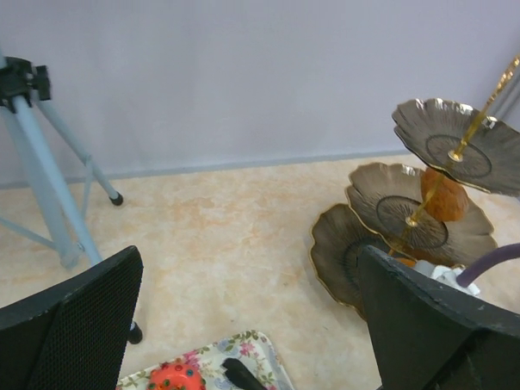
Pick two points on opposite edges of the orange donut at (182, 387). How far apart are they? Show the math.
Actual span ≈ 6.4 cm
Edges: (146, 387), (205, 387)
Span in the image = 205 - 146 = 59 px
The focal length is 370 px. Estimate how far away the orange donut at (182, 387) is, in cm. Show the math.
Depth = focal length × actual span / span in the image = 370 × 6.4 / 59 = 40.1 cm
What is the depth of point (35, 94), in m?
0.326
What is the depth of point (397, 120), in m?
0.432
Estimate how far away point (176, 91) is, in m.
0.616
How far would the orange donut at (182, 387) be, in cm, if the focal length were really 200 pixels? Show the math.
Depth = focal length × actual span / span in the image = 200 × 6.4 / 59 = 21.7 cm
